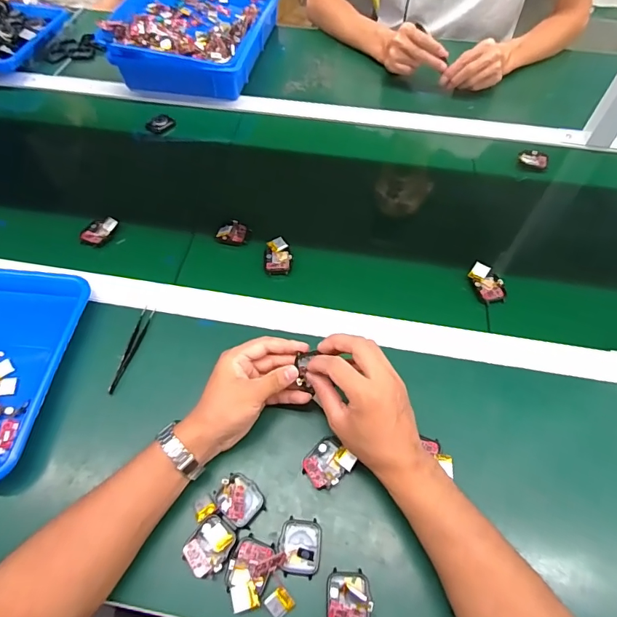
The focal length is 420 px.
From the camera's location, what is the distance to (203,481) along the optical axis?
418 mm

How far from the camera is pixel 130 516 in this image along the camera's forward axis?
0.365 meters

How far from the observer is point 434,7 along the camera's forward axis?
2.856 feet

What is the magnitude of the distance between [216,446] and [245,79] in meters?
0.655

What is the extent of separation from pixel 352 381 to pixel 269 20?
2.666 feet

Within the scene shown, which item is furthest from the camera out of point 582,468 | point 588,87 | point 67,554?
point 588,87

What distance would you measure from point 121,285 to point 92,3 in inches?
33.39

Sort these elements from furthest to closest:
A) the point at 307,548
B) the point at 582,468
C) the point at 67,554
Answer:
1. the point at 582,468
2. the point at 307,548
3. the point at 67,554

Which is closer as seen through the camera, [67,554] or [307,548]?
[67,554]

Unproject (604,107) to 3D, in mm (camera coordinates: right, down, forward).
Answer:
(461, -313, 655)

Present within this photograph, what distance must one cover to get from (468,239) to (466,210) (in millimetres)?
87

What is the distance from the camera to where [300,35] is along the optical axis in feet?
2.929

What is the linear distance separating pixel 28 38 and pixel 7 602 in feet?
3.082

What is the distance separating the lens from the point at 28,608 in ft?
1.046

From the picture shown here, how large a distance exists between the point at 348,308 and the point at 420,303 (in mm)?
99

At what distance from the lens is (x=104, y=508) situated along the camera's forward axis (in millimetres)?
366

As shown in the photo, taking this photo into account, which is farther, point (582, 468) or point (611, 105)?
point (611, 105)

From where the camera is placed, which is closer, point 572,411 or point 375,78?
point 572,411

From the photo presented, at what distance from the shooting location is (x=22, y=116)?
0.856 meters

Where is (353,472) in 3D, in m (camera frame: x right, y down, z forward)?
(0.046, 0.166, 0.427)

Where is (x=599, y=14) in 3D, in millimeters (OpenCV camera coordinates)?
(1380, -1394, 2001)

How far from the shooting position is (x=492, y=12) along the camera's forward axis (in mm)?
858

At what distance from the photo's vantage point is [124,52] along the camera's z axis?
28.38 inches
